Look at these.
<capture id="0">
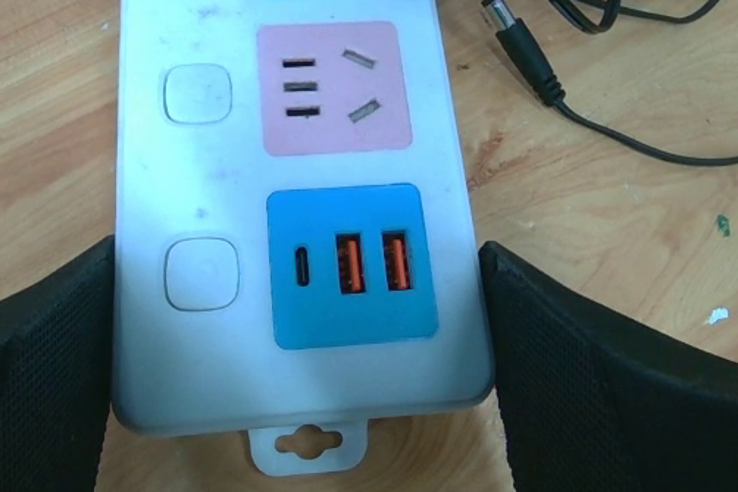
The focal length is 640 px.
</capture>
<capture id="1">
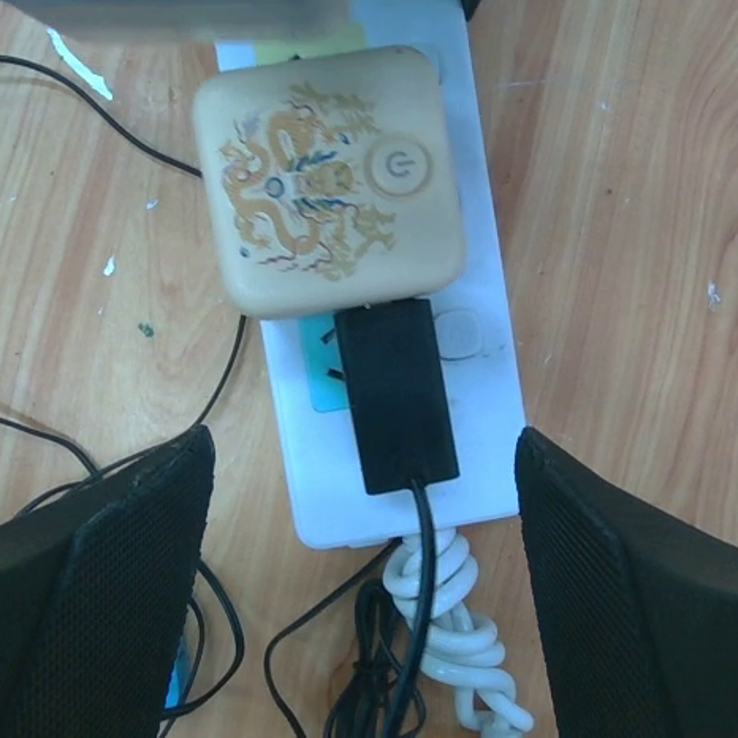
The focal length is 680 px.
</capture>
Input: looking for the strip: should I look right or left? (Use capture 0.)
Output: Left
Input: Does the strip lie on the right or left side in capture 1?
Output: Right
